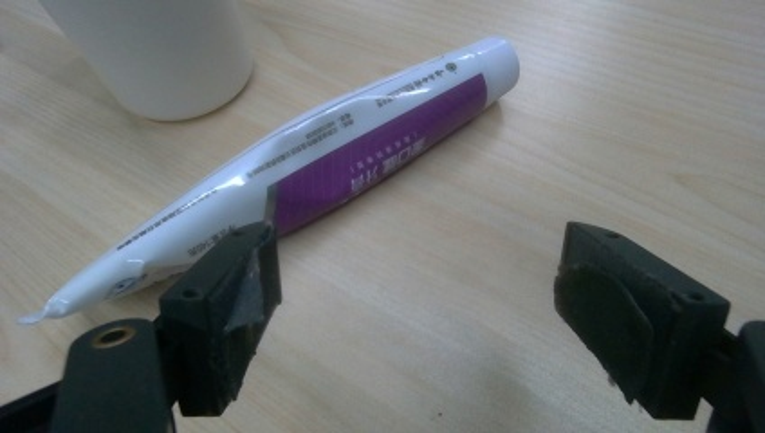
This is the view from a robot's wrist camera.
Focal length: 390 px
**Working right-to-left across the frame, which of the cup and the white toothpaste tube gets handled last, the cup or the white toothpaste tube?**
The cup.

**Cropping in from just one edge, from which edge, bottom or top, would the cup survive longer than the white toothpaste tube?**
Bottom.

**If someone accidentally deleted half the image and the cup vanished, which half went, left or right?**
Left.

